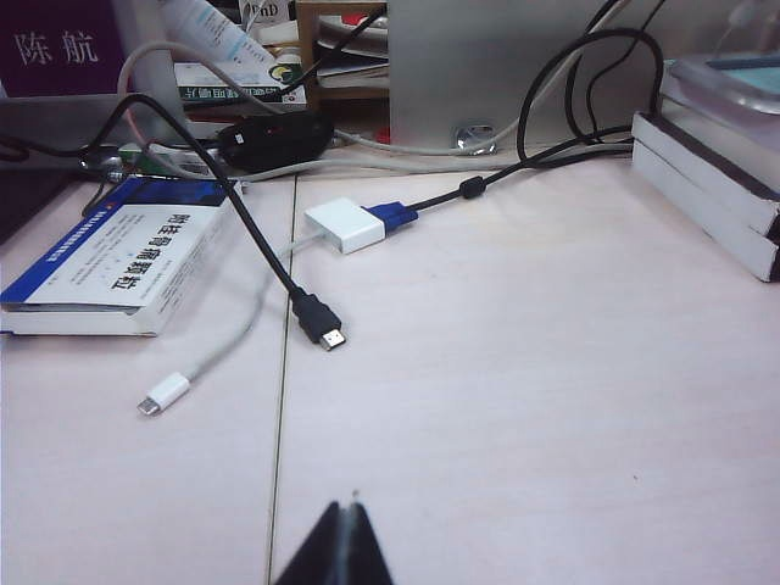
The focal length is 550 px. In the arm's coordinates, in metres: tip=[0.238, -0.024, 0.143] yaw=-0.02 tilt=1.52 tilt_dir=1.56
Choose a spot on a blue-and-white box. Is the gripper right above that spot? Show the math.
Blue-and-white box: pixel (117, 256)
Where the gripper would land: below the picture
Error right in the picture ≈ -0.189 m
Error up in the picture ≈ 0.269 m
Picture right, in the arm's axes = (cos(yaw), sin(yaw)) = (cos(-0.02), sin(-0.02)) = (1.000, -0.020)
Picture up, in the arm's axes = (-sin(yaw), cos(yaw)) = (0.020, 1.000)
Move = error right × picture right + error up × picture up = -0.189 × (1.000, -0.020) + 0.269 × (0.020, 1.000) = (-0.184, 0.273) m
Target = tip + move = (0.238, -0.024) + (-0.184, 0.273) = (0.054, 0.249) m
Distance to move = √((-0.184)² + 0.273²) = 0.329 m
Lined up (within 0.02 m)? 0.329 ≥ 0.02, so no
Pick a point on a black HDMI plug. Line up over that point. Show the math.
Black HDMI plug: pixel (318, 323)
Where the gripper would land: below the picture
Error right in the picture ≈ -0.047 m
Error up in the picture ≈ 0.210 m
Picture right, in the arm's axes = (cos(yaw), sin(yaw)) = (cos(-0.02), sin(-0.02)) = (1.000, -0.020)
Picture up, in the arm's axes = (-sin(yaw), cos(yaw)) = (0.020, 1.000)
Move = error right × picture right + error up × picture up = -0.047 × (1.000, -0.020) + 0.210 × (0.020, 1.000) = (-0.043, 0.211) m
Target = tip + move = (0.238, -0.024) + (-0.043, 0.211) = (0.195, 0.187) m
Distance to move = √((-0.043)² + 0.211²) = 0.215 m
Already lined up (within 0.02 m)? 0.215 ≥ 0.02, so no
